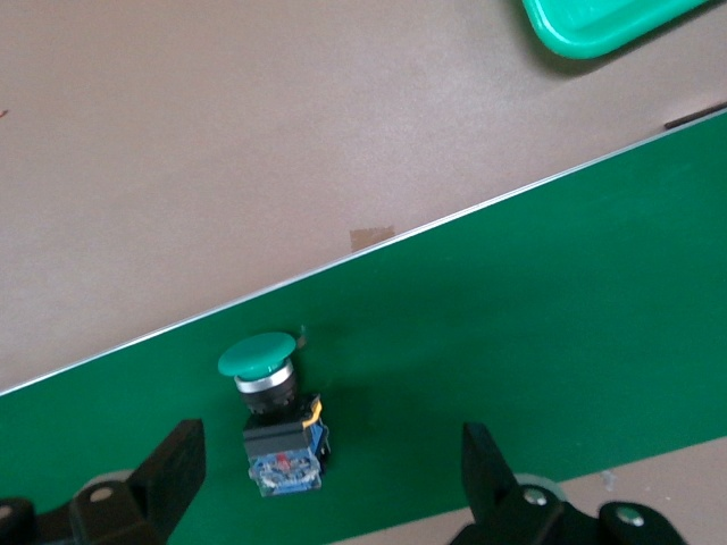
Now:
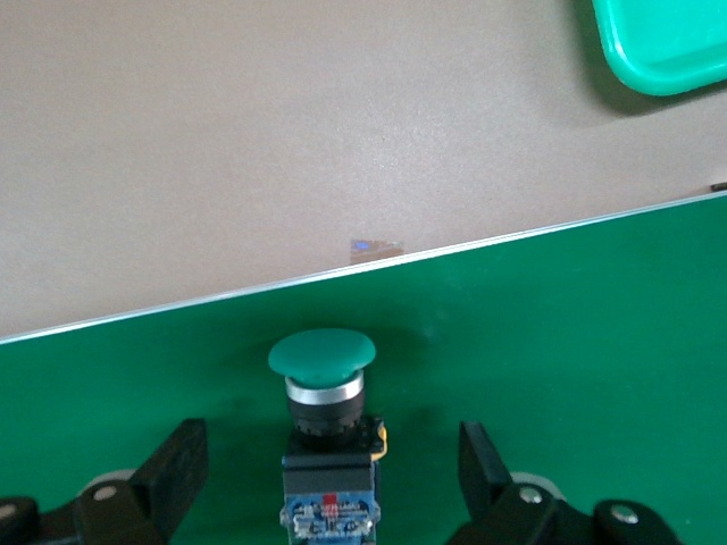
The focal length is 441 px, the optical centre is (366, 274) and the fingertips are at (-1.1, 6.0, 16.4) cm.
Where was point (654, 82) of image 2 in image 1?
[585, 46]
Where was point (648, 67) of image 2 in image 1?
[577, 33]
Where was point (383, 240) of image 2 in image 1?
[376, 226]
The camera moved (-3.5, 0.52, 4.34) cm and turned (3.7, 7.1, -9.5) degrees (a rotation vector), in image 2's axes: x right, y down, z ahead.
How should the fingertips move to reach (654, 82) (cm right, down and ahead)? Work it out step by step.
Same point in image 1: (585, 46)
Lens distortion: small
Without the rotation = (585, 46) rotated by (-3.7, -7.1, 9.5) degrees = (545, 123)
Disparity in x = 545 − 654 = -109 px
Pixels from centre = 545 − 366 = 179 px
Depth = (focal length × move right − pixels from centre × move ahead) ÷ disparity = (441 × (-3.5) − 179 × 4.34) ÷ (-109) = (-1543.5 − 776.86) ÷ (-109) = -2320.36 ÷ (-109) = 21.3 cm
Right of the camera ≈ 14.1 cm
Down from the camera ≈ -9.4 cm
From the fingertips = (right, down, depth) − fingertips = (14.1, -9.4, 21.3) − (-1.1, 6.0, 16.4) = (15.2, -15.4, 4.9) cm
Between the fingers? no
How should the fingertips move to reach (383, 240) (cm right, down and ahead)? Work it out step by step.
Same point in image 1: (376, 226)
Lens distortion: small
Without the rotation = (376, 226) rotated by (-3.7, -7.1, 9.5) degrees = (327, 252)
Disparity in x = 327 − 383 = -56 px
Pixels from centre = 327 − 366 = -39 px
Depth = (focal length × move right − pixels from centre × move ahead) ÷ disparity = (441 × (-3.5) − (-39) × 4.34) ÷ (-56) = (-1543.5 − (-169.26)) ÷ (-56) = -1374.24 ÷ (-56) = 24.5 cm
Right of the camera = (x − centre x) × depth ÷ focal length = (383 − 366) × 24.5 ÷ 441 = 0.9 cm
Down from the camera = (y − centre y) × depth ÷ focal length = (240 − 274) × 24.5 ÷ 441 = -1.9 cm
From the fingertips = (right, down, depth) − fingertips = (0.9, -1.9, 24.5) − (-1.1, 6.0, 16.4) = (2.0, -7.9, 8.1) cm
Between the fingers? no
